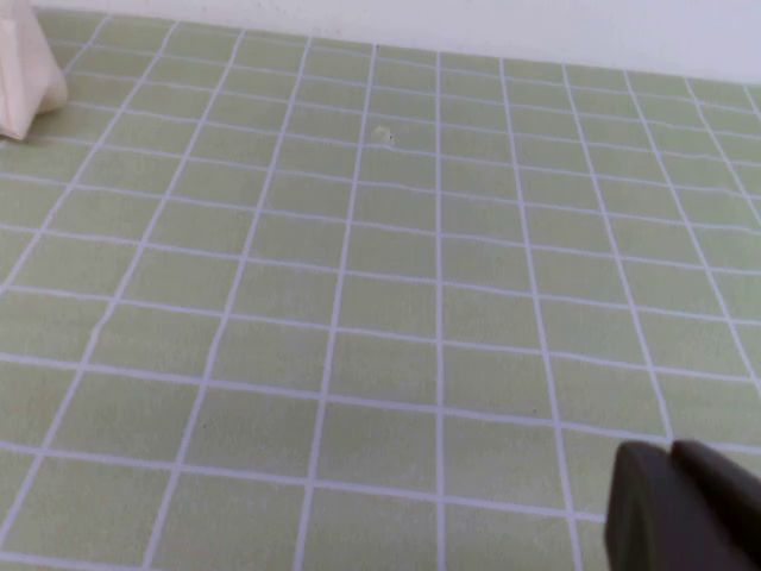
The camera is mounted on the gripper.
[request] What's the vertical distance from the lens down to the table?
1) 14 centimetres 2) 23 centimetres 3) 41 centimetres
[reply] 2
